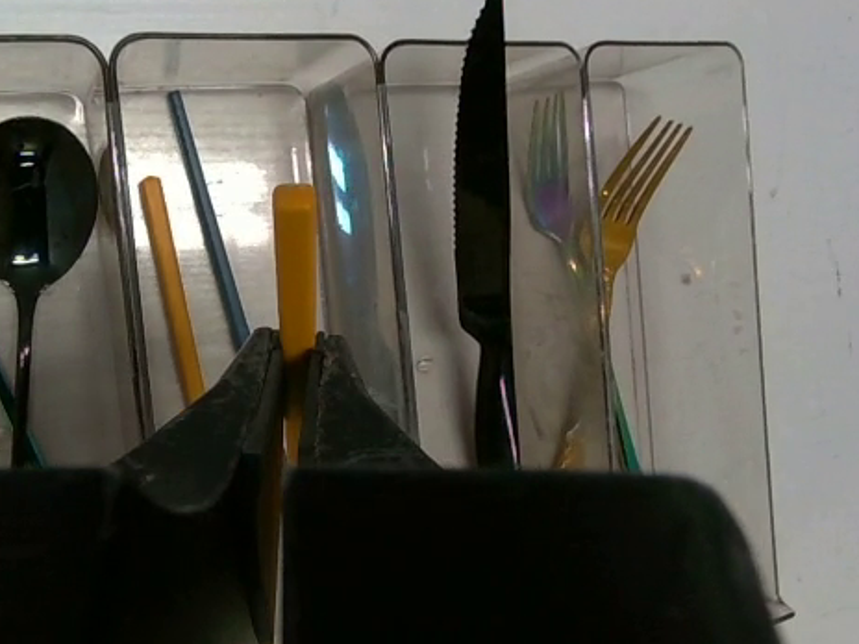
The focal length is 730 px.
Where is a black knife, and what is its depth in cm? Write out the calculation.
Position in the image: (485, 187)
Endpoints: (454, 227), (509, 226)
Size in the image = sqrt((509 - 454)^2 + (227 - 226)^2) = 55 px
Actual size: about 1.9 cm
Depth = focal length * actual size / size in the image = 730 * 1.9 / 55 = 25.2 cm
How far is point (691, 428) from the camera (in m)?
0.35
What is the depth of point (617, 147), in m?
0.33
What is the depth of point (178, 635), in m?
0.05
